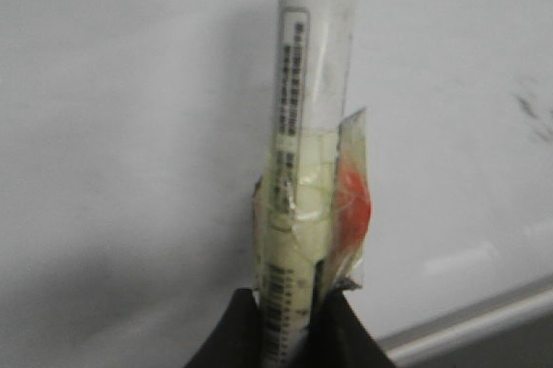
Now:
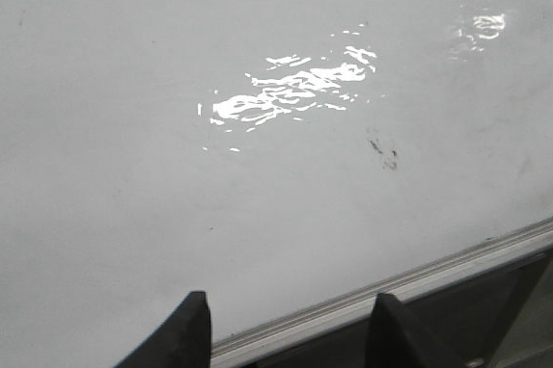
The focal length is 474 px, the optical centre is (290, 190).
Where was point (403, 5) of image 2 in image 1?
out of view
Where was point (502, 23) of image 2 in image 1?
out of view
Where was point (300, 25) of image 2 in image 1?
out of view
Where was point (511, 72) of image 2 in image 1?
out of view
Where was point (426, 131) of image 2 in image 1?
out of view
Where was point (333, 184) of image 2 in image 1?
[447, 170]
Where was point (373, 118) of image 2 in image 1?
[530, 56]
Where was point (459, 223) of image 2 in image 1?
out of view
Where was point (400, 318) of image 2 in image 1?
on the gripper
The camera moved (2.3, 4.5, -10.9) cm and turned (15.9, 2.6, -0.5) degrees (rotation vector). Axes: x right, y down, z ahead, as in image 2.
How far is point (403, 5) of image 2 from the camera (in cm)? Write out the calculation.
In image 1: out of view, so can't triangulate
Depth ≈ 27.0 cm
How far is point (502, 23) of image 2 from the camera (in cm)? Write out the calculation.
In image 1: out of view, so can't triangulate
Depth ≈ 27.7 cm
